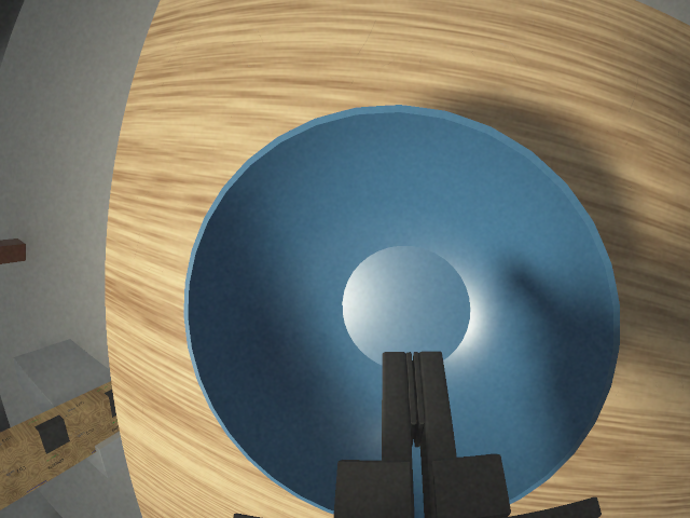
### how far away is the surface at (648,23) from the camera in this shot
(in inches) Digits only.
5.2

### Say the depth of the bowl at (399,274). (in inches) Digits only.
8.0

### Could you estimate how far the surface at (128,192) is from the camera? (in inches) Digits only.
10.8

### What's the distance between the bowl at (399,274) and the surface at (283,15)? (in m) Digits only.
0.206

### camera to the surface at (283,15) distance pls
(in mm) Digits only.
213

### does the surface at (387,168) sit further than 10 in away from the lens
No.

